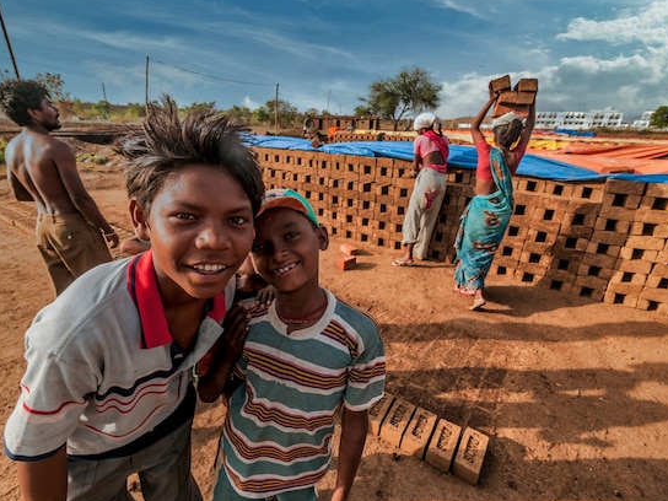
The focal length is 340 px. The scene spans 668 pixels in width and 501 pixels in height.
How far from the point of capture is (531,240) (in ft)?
14.9

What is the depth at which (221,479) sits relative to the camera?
4.73ft

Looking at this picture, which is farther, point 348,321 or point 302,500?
point 302,500

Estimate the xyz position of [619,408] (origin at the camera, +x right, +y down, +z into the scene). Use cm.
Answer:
(222, 123, 271)

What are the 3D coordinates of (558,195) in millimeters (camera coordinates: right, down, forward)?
(2819, -690, 4362)

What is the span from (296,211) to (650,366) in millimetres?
3793

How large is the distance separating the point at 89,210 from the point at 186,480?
2279 millimetres

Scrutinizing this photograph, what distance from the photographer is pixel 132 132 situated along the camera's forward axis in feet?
3.27

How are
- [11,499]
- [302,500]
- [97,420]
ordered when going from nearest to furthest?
[97,420] → [302,500] → [11,499]

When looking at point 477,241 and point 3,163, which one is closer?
point 477,241

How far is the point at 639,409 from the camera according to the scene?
2706 mm

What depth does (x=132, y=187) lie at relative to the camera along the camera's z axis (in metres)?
0.98

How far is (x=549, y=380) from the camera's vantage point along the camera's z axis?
3.01 m

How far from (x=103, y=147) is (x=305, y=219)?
67.2 ft

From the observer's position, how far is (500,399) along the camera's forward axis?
9.13 ft

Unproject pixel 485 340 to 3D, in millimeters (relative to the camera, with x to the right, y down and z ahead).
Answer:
(1541, 920, 3507)

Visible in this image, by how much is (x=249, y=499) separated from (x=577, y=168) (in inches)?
187

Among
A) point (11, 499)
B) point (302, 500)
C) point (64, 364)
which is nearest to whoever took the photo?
point (64, 364)

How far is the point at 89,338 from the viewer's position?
2.86 feet

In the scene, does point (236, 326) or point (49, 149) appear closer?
point (236, 326)

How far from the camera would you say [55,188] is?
2693 mm

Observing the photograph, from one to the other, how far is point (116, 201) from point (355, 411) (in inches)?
355

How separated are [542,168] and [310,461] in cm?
443
